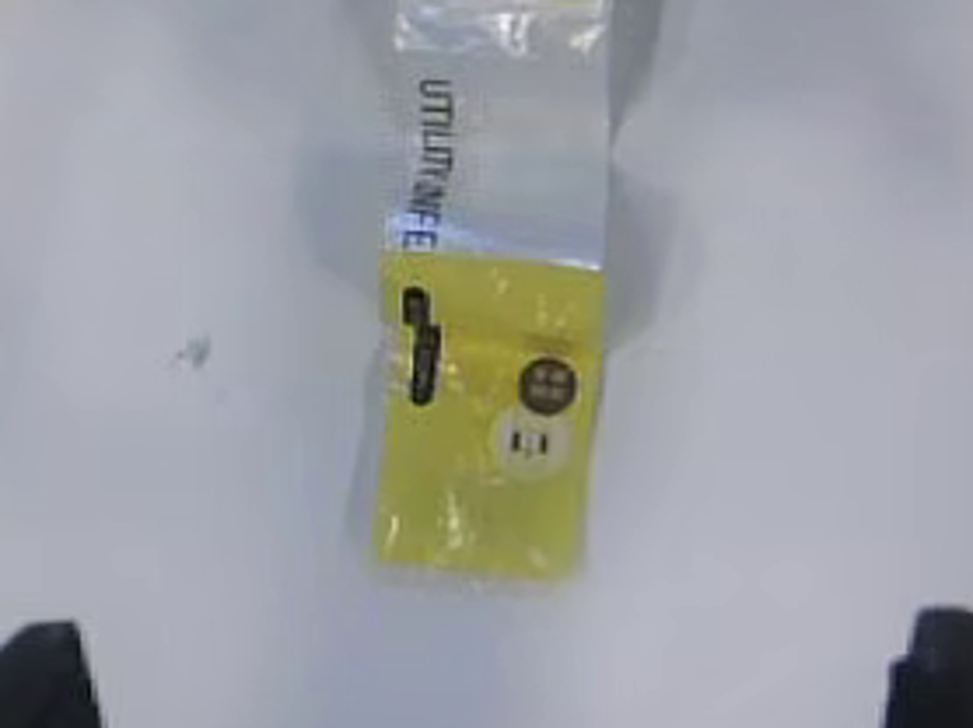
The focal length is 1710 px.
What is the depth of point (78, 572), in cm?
33.5
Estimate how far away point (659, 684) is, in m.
0.33
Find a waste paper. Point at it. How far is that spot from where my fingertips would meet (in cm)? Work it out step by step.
Where the fingertips would meet: at (479, 664), depth: about 12.1 cm
Waste paper: at (498, 250), depth: about 30.1 cm
Ahead = object depth - fingertip depth = 30.1 - 12.1 = 18.0 cm
Right of the fingertips: about 0.2 cm
Down from the fingertips: about -3.5 cm
Total distance = sqrt(ahead^2 + right^2 + down^2) = sqrt(18.0^2 + 0.2^2 + (-3.5)^2) = 18.3 cm
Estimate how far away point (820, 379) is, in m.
0.32
